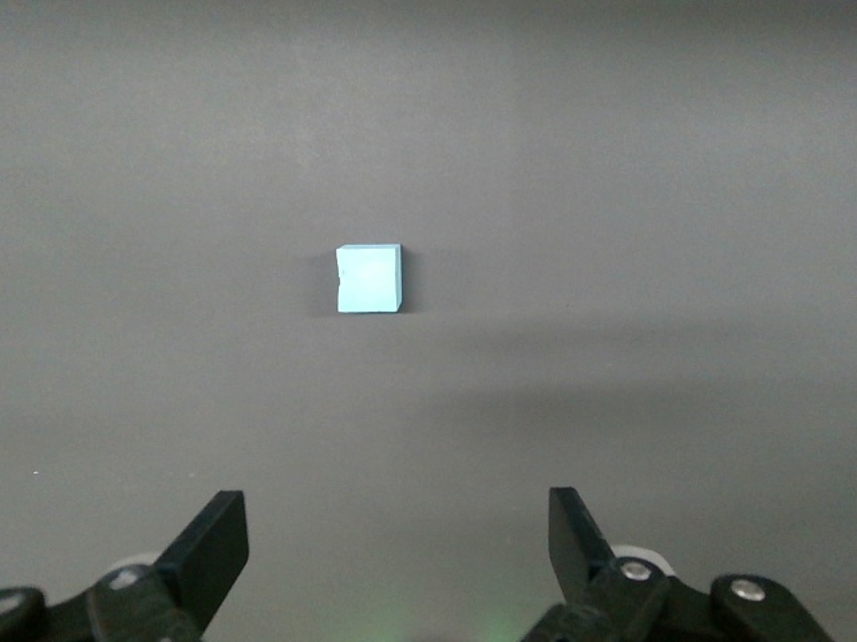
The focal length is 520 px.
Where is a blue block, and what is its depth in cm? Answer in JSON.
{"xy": [370, 268], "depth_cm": 49.8}
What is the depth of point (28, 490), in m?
0.62
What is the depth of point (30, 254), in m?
0.56
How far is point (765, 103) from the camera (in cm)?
51.6
